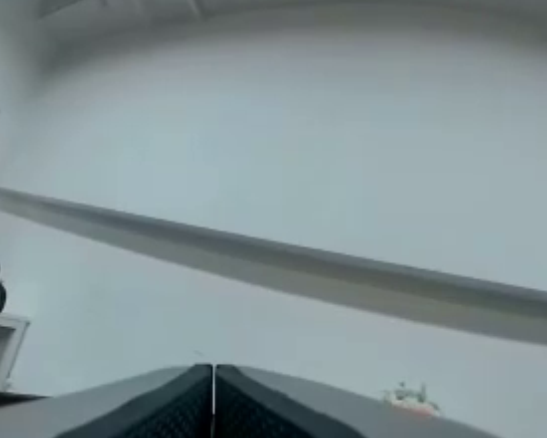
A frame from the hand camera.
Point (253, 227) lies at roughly one hundred nineteen centimetres from the camera.
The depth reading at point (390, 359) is one hundred four centimetres.
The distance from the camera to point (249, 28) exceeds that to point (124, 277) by forty-four centimetres.
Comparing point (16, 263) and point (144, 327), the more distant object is point (16, 263).
